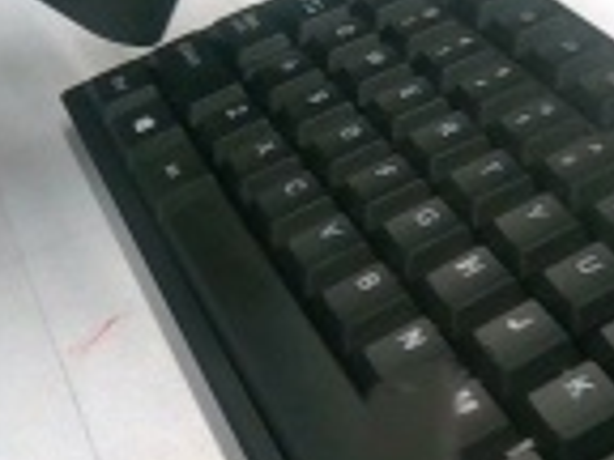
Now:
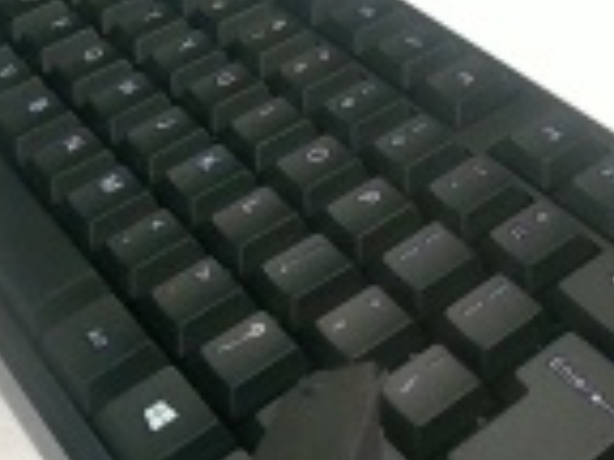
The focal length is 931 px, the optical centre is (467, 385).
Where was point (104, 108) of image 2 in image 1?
[444, 293]
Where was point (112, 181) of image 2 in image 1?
[462, 399]
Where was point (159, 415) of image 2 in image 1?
out of view
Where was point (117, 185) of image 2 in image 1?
[467, 405]
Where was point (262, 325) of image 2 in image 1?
out of view
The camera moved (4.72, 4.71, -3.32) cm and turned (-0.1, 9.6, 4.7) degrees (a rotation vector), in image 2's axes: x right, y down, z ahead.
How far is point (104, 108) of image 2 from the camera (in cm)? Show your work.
Match in image 1: (444, 293)
Lens distortion: small
With the camera's turn undone = (444, 293) rotated by (0.1, -9.6, -4.7) degrees = (278, 298)
Shift in y = 298 − 108 = 190 px
Pixels from centre = 298 − 385 = -87 px
Depth = (focal length × move down − pixels from centre × move ahead) ÷ shift = (931 × 4.71 − (-87) × (-3.32)) ÷ 190 = (4385.01 − 288.84) ÷ 190 = 4096.17 ÷ 190 = 21.6 cm
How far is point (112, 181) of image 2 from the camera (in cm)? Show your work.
Match in image 1: (462, 399)
Lens distortion: small
With the camera's turn undone = (462, 399) rotated by (0.1, -9.6, -4.7) degrees = (306, 404)
Shift in y = 404 − 181 = 223 px
Pixels from centre = 404 − 385 = 19 px
Depth = (focal length × move down − pixels from centre × move ahead) ÷ shift = (931 × 4.71 − 19 × (-3.32)) ÷ 223 = (4385.01 − (-63.08)) ÷ 223 = 4448.09 ÷ 223 = 19.9 cm
